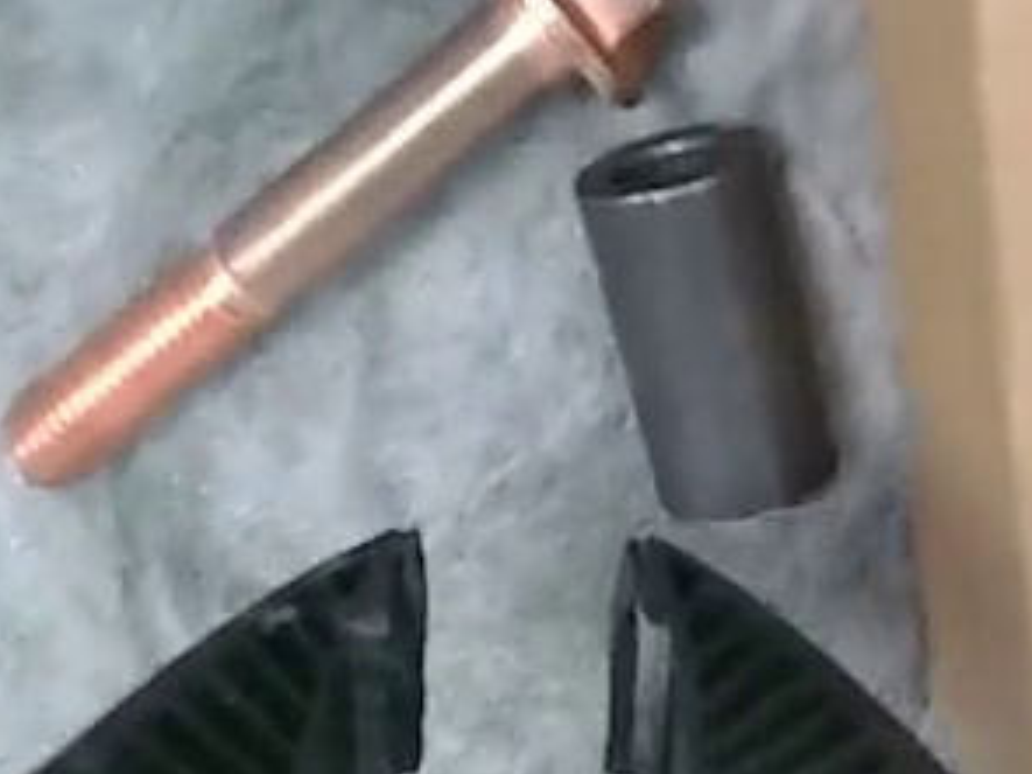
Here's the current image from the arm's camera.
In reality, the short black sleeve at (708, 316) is 0.018 m wide.
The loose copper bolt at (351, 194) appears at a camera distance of 0.139 m.
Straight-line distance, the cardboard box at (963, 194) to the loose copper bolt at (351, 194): 0.053 m.
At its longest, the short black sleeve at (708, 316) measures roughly 0.037 m.
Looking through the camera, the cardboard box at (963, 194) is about 0.121 m away.
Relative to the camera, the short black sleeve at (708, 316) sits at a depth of 0.140 m.
